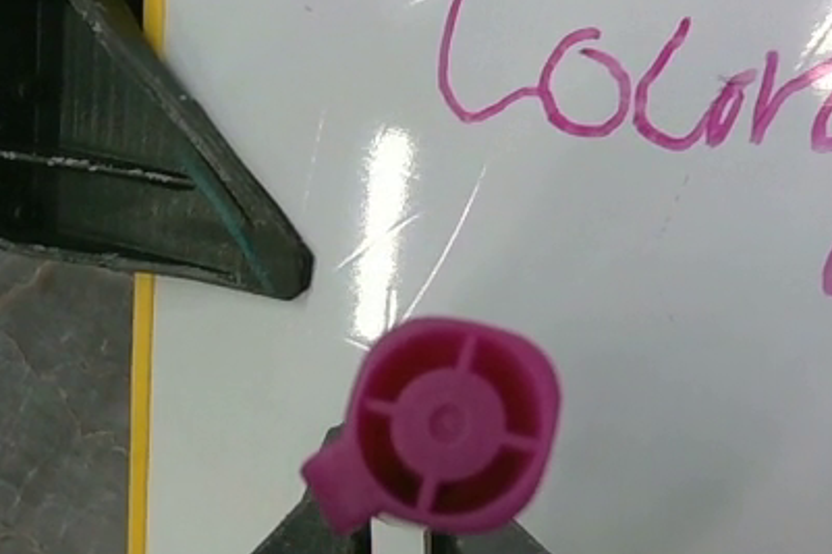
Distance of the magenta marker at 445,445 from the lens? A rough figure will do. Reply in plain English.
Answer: In this image, the depth of the magenta marker at 445,445 is roughly 7 cm.
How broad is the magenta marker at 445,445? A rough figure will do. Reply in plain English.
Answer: In reality, the magenta marker at 445,445 is 2 cm wide.
